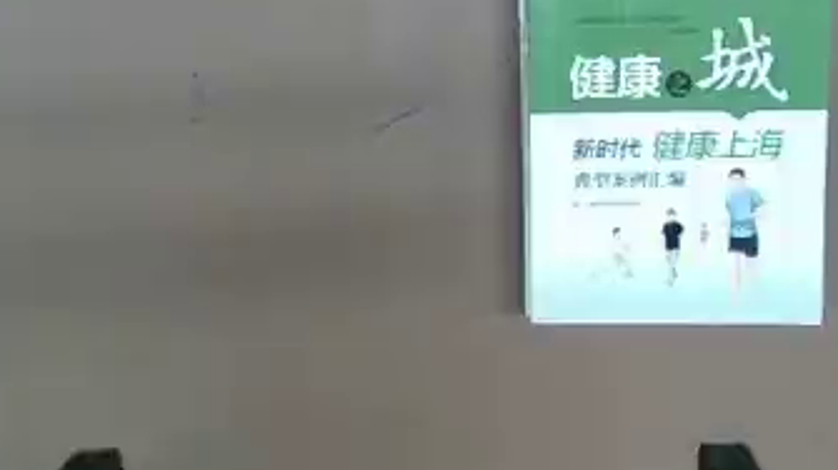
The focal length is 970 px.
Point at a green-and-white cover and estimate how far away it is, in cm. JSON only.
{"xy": [674, 31], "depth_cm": 55.3}
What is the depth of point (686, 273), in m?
0.573
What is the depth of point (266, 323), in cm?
62.0
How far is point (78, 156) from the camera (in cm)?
60.7
